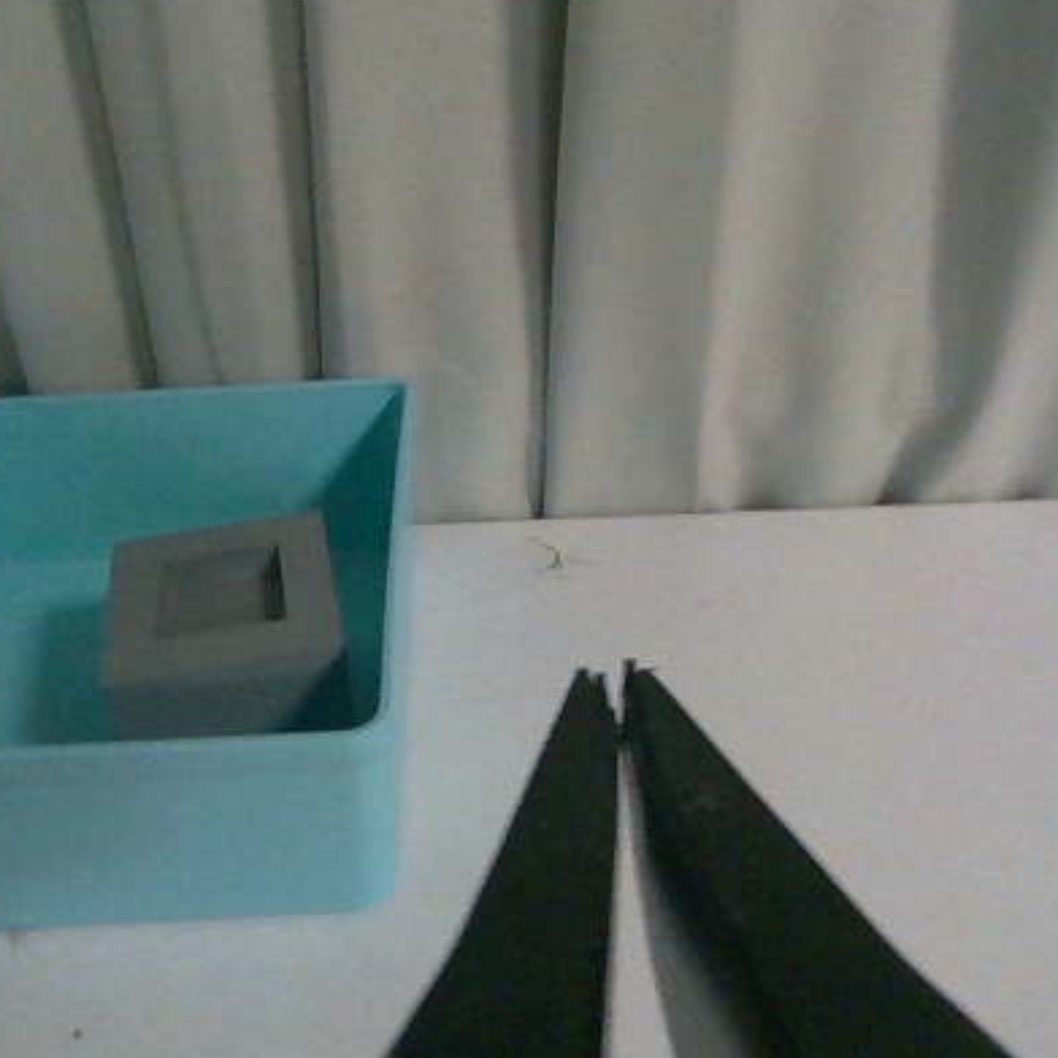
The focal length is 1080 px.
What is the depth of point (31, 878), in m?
0.380
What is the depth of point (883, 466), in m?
0.603
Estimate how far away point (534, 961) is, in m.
0.064
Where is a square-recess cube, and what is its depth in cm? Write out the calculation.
Position in the image: (225, 626)
Edges: (108, 638), (340, 618)
Span in the image = √((340 - 108)² + (638 - 618)²) = 233 px
Real span ≈ 8.8 cm
Distance from the camera = focal length × real span / span in the image = 1080 × 8.8 / 233 = 40.8 cm
